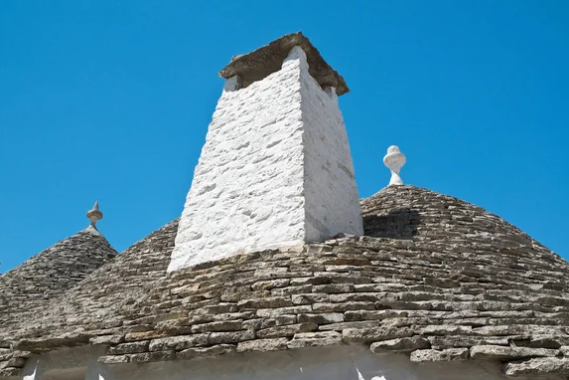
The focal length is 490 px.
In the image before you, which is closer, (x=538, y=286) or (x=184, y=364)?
(x=184, y=364)

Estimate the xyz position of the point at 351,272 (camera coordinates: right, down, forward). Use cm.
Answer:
(67, 83, 499)

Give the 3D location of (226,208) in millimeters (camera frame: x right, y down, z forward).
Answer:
(-807, 257, 6921)

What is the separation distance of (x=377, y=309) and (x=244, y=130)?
13.4 feet

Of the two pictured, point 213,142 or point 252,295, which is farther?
point 213,142

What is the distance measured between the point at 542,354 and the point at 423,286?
1264mm

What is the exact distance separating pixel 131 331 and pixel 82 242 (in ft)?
24.3

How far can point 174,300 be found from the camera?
5.45 meters

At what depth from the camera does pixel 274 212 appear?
20.8ft

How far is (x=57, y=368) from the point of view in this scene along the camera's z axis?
19.2 feet

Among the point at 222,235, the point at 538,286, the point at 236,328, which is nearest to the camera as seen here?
the point at 236,328

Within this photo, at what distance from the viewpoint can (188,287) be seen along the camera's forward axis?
5.62 m

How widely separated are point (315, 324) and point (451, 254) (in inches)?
95.5

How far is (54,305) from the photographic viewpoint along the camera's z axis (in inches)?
317

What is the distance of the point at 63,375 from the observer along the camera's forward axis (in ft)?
19.6

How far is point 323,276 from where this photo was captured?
4885 millimetres

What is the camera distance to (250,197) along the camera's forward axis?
678 centimetres

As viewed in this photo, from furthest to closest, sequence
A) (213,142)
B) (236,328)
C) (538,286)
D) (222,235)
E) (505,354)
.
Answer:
(213,142) → (222,235) → (538,286) → (236,328) → (505,354)

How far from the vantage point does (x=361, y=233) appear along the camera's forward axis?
7648mm

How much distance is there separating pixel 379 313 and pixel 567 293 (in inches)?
108

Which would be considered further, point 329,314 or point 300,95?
point 300,95

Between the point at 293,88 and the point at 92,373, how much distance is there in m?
4.69

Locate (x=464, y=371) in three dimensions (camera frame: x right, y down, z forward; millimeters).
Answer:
(1434, 1446, 3944)
